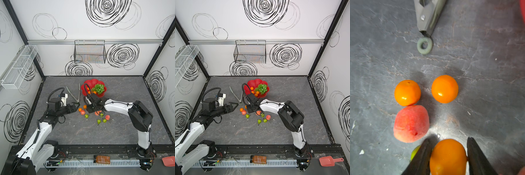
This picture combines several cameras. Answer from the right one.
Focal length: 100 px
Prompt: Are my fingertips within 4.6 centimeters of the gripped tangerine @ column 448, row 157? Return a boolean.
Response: true

